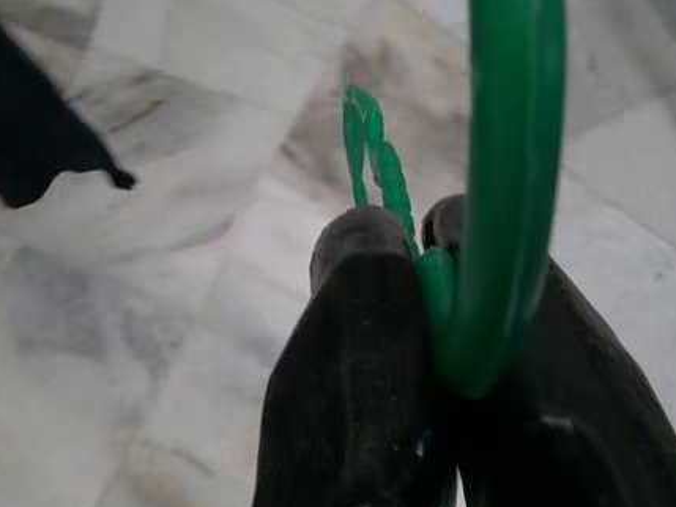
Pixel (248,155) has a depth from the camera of 0.858 m.
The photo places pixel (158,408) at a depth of 0.742 m.
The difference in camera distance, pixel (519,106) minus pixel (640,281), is -0.723 m.
